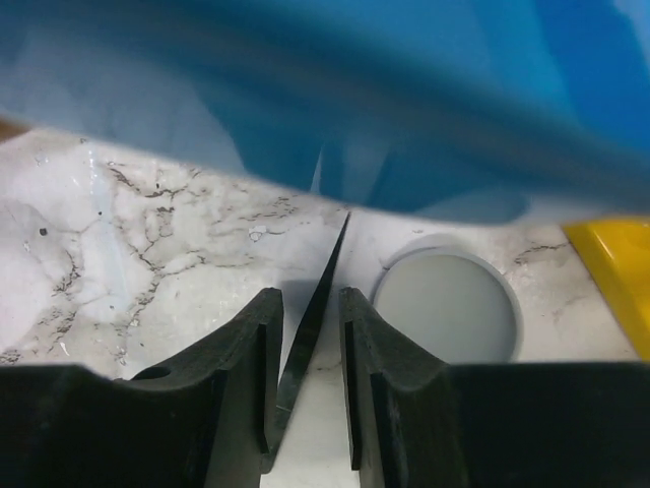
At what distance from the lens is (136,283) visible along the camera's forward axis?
163 millimetres

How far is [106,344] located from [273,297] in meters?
0.090

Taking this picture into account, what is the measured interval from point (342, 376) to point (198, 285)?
0.069m

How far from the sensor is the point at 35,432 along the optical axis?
31 mm

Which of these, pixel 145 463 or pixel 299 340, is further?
pixel 299 340

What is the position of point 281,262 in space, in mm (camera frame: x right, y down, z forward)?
(-18, 6, 156)

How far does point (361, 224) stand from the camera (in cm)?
15.0

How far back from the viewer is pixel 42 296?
168 millimetres

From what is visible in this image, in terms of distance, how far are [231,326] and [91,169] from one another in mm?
99

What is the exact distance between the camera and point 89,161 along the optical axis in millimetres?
155

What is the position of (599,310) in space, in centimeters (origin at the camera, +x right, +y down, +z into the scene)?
(10.2, 2.4, 14.8)

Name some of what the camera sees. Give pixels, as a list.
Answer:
- round clear glass dish [445, 305]

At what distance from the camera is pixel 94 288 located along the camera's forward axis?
165 millimetres

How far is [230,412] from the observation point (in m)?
0.062

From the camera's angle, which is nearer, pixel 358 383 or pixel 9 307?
pixel 358 383

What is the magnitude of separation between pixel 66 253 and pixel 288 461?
0.129m

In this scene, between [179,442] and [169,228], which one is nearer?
[179,442]

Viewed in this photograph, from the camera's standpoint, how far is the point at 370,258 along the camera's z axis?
152 mm
